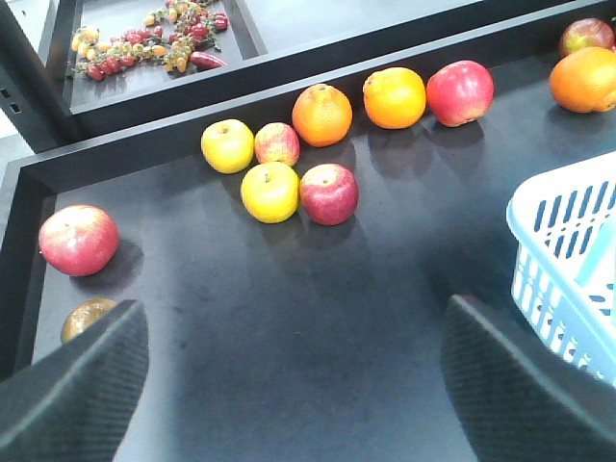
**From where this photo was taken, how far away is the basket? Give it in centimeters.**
Roughly 46.5 cm.

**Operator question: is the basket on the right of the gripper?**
Yes.

